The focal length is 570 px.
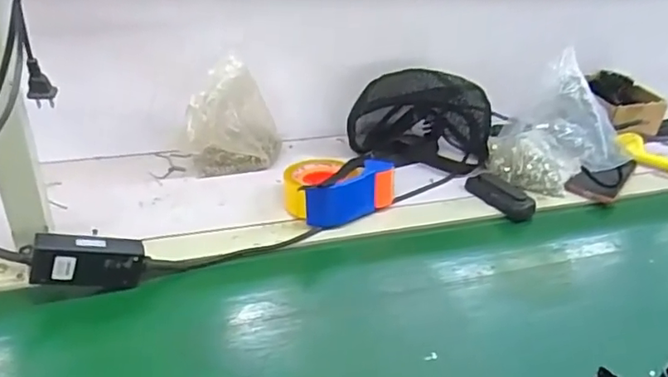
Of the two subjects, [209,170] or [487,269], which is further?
[209,170]

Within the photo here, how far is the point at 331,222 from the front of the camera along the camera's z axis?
2.586 feet

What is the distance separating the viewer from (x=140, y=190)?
84.4cm

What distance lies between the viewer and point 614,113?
41.86 inches

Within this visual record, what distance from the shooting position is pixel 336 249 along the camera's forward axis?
29.81 inches

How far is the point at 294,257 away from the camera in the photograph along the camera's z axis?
74.4 cm

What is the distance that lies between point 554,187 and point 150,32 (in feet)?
2.183

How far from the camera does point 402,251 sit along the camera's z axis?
2.513 ft

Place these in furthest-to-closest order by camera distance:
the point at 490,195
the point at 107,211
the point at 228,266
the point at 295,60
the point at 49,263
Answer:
1. the point at 295,60
2. the point at 490,195
3. the point at 107,211
4. the point at 228,266
5. the point at 49,263

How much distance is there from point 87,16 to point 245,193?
33.2cm

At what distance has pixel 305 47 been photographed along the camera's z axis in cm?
100.1

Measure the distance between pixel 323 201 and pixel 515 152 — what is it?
355 mm

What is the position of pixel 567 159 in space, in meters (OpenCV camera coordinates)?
(0.354, -0.043, 0.867)

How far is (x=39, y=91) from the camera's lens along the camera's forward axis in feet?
1.913

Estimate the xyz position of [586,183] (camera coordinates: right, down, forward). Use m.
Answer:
(0.483, -0.010, 1.095)

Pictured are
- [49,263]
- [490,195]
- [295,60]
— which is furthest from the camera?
[295,60]

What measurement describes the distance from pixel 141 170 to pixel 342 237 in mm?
344

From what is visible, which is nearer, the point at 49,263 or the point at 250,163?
the point at 49,263

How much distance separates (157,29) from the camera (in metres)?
0.855

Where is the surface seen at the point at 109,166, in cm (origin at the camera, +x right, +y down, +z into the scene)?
(-34.9, -3.4, 89.2)

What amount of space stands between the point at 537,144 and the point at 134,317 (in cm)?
64.6

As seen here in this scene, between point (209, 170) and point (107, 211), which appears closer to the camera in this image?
point (107, 211)

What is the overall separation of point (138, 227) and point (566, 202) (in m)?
0.648
